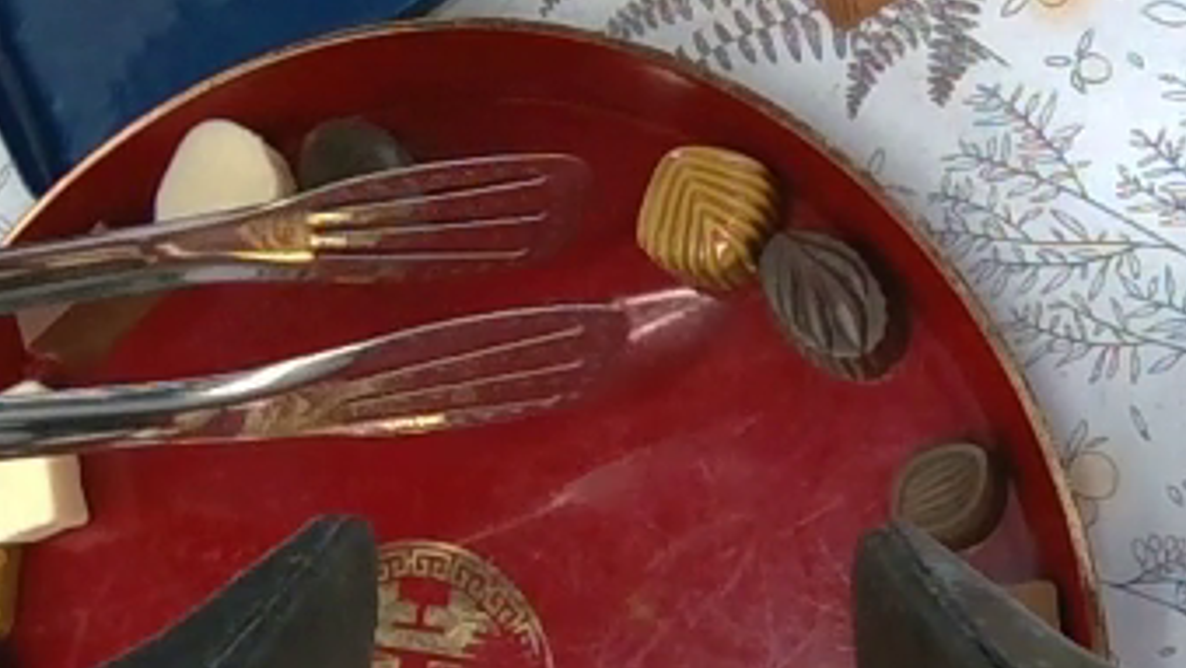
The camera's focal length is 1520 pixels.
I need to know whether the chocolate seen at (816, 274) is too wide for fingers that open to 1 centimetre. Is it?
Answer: yes
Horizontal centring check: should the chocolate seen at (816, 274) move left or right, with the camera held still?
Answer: left
